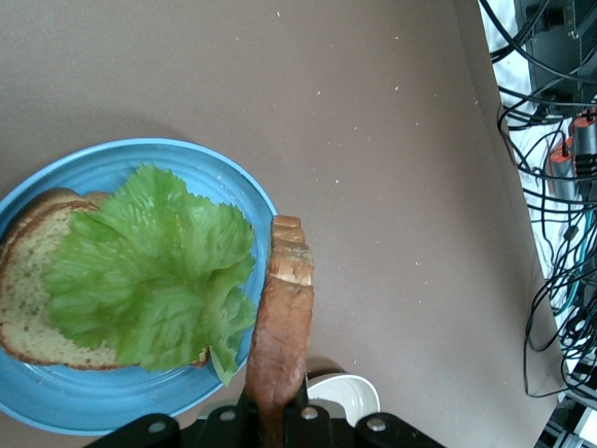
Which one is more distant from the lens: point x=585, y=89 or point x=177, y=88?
point x=585, y=89

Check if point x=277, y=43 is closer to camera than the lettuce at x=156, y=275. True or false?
false

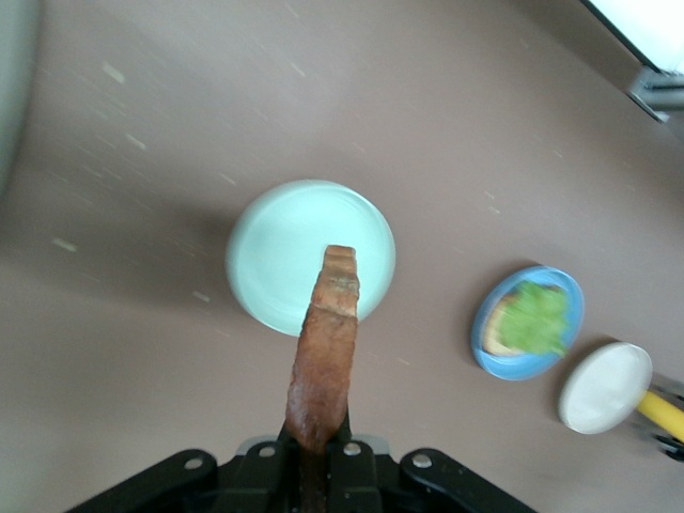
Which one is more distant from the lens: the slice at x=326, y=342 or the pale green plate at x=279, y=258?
the pale green plate

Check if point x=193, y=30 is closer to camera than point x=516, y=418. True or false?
true

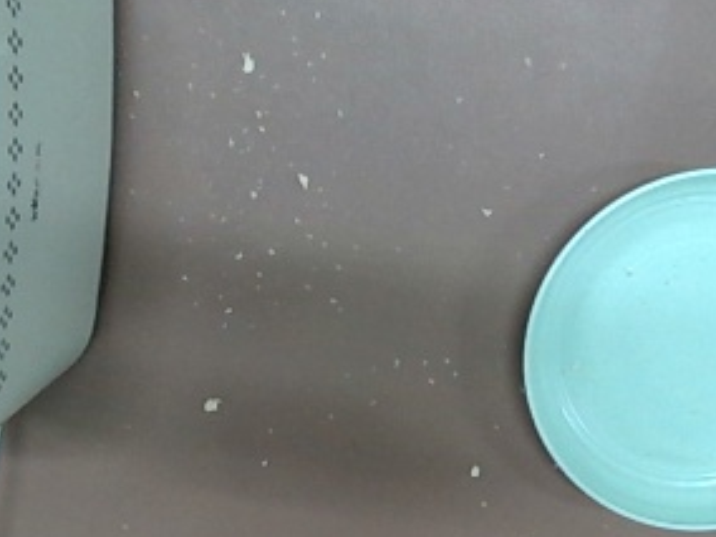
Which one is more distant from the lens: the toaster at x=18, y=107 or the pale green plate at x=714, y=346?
the pale green plate

